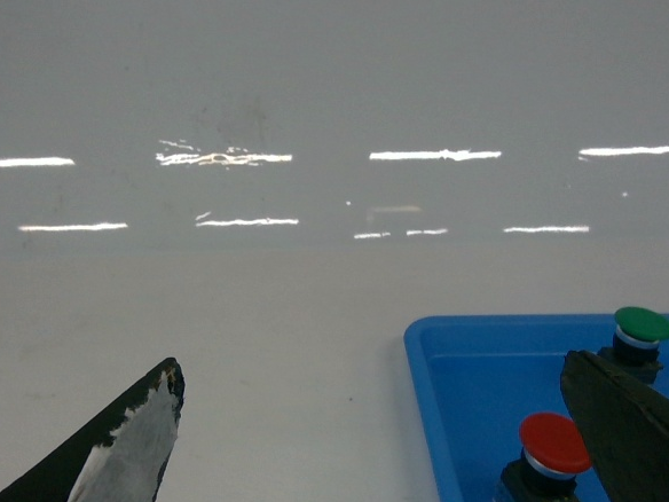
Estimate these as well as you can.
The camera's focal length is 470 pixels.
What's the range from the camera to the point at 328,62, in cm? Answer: 60.6 centimetres
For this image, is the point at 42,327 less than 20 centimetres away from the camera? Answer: no
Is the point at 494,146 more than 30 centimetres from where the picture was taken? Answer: yes
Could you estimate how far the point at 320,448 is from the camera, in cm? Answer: 33.8 centimetres
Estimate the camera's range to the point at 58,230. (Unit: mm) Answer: 616 millimetres
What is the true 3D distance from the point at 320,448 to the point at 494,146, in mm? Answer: 471 millimetres
